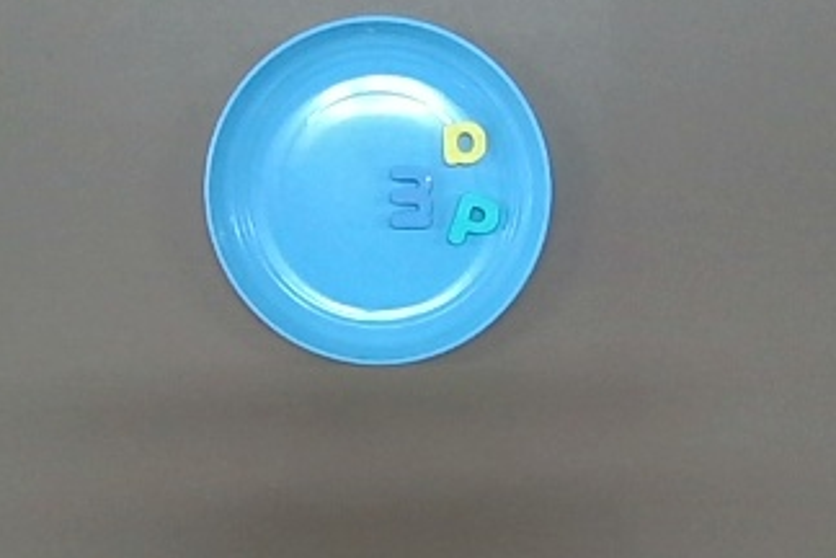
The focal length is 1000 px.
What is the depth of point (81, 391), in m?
0.611
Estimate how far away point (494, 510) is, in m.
0.625
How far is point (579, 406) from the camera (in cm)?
61.4
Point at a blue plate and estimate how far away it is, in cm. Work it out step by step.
Position in the image: (378, 184)
Endpoints: (255, 312), (499, 67)
Apparent size = √((499 − 255)² + (312 − 67)²) = 346 px
Actual size ≈ 19.7 cm
Distance from the camera = focal length × actual size ÷ apparent size = 1000 × 19.7 ÷ 346 = 56.9 cm
